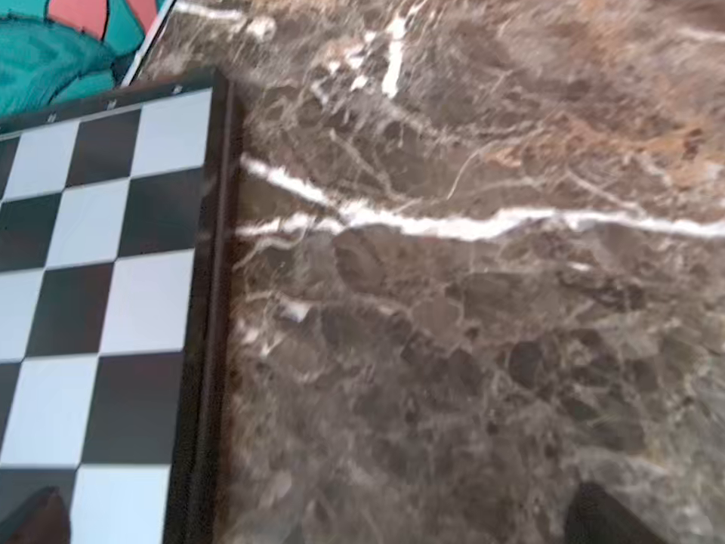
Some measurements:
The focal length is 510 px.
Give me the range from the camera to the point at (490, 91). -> Around 20 centimetres.
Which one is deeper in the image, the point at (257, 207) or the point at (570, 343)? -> The point at (257, 207).
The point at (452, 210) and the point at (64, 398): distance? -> Around 15 centimetres.
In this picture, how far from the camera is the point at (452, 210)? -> Around 19 centimetres.
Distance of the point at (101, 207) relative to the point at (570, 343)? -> Around 18 centimetres.
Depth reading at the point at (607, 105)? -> Around 18 centimetres.
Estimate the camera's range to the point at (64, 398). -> Around 17 centimetres.
